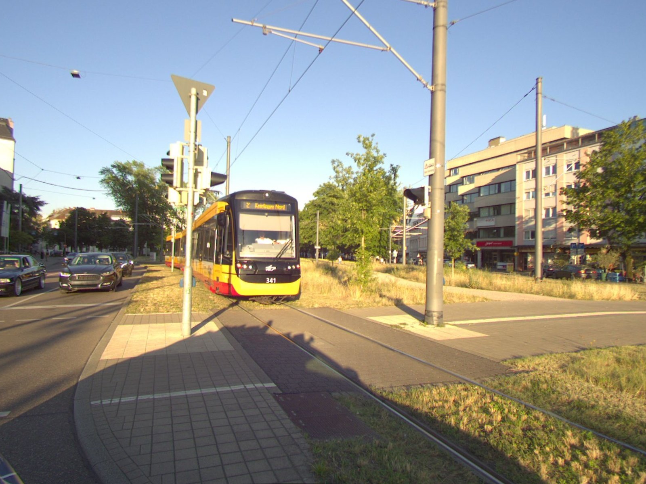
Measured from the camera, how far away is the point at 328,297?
589 inches

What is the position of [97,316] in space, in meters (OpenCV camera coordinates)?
(-5.29, 1.69, 9.10)

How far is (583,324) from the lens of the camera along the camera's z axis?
8964 millimetres

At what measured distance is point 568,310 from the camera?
36.9 ft

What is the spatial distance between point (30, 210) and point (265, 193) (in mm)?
68990

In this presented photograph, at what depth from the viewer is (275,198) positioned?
1187 cm

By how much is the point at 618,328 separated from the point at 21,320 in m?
12.6

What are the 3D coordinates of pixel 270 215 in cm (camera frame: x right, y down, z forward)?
(-159, -78, 1194)

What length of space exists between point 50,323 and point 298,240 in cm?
654

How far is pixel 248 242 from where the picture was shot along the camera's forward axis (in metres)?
13.2

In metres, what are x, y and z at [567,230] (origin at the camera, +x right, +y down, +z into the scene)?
(32.65, -1.50, 56.67)

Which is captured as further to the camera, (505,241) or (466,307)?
(505,241)

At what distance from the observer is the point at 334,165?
46.6 feet

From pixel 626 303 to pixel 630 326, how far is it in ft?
20.7

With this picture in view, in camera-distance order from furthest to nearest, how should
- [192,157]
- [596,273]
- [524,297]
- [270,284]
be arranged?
[596,273], [524,297], [270,284], [192,157]

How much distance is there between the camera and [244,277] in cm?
1090

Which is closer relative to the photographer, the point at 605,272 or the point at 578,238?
the point at 605,272

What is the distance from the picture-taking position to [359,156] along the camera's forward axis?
14539 millimetres

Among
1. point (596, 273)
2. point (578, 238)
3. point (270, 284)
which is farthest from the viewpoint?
point (578, 238)

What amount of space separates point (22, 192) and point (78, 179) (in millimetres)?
26539

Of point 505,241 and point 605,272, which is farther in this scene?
point 505,241

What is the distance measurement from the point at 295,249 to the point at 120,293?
7.36m

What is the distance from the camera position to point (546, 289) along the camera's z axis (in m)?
17.0
